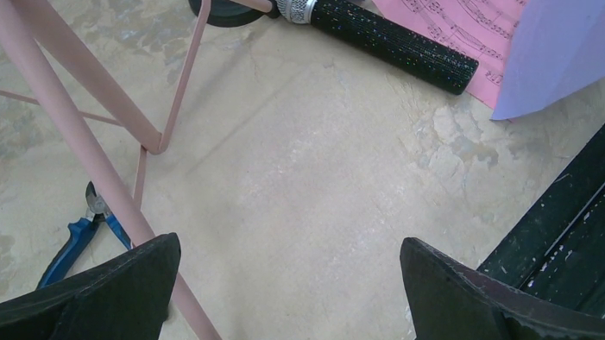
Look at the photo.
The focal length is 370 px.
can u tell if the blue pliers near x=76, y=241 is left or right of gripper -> left
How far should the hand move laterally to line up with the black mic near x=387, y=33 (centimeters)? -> 9.1 centimeters right
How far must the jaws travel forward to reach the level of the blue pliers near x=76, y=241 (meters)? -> ~0.106 meters
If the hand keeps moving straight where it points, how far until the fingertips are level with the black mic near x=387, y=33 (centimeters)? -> ~29.6 centimeters
